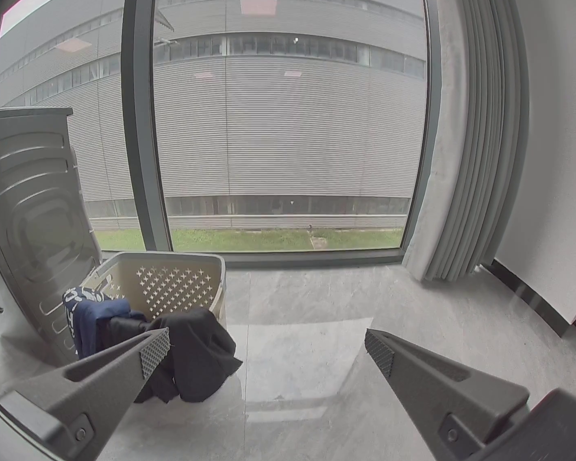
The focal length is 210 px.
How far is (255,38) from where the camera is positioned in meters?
0.707

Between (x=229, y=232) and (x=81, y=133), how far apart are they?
3.254 feet

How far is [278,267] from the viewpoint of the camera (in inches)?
45.48

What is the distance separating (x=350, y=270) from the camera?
3.854 feet

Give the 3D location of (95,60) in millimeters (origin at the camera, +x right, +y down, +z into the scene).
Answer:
(-903, -835, 576)

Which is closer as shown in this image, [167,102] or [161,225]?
[167,102]

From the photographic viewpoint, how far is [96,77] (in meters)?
0.618

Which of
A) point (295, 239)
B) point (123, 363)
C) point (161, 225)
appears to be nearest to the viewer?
point (123, 363)

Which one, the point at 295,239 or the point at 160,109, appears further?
the point at 295,239

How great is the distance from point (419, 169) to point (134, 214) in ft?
5.279

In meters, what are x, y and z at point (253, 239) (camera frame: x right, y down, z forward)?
(-0.187, 0.048, 1.153)

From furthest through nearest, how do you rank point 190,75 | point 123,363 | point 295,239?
point 295,239 > point 190,75 > point 123,363

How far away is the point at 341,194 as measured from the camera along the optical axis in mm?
1106

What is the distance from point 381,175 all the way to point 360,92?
44.3 centimetres

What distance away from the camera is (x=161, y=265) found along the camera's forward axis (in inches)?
22.80

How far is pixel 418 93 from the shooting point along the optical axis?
2.994 ft

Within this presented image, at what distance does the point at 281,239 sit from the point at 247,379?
0.735 meters

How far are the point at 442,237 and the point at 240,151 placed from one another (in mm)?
1076

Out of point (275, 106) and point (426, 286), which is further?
point (426, 286)

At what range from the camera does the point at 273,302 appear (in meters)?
0.921

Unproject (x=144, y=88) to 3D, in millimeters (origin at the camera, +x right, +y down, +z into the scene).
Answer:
(-611, -623, 677)

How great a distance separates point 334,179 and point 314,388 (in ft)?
2.988

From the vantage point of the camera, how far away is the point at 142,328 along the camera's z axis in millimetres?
358
